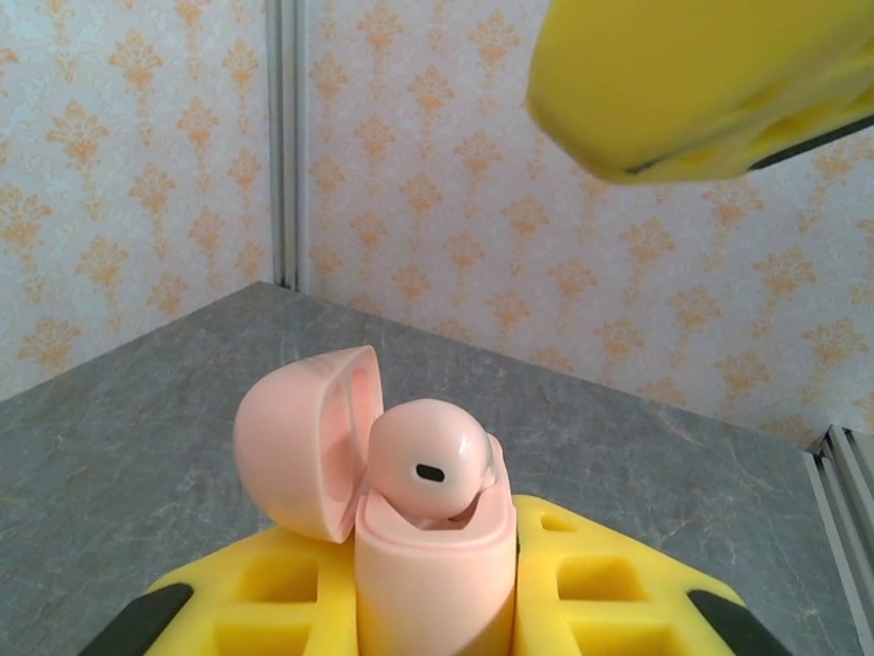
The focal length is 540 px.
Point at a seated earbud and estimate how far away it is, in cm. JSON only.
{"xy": [429, 451], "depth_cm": 6.5}
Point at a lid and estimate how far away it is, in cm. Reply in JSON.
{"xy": [305, 420], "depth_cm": 6.1}
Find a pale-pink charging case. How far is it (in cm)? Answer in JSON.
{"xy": [434, 588], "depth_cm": 5.8}
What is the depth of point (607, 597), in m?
0.068
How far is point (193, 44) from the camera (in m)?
0.572
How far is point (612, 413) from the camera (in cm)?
57.4
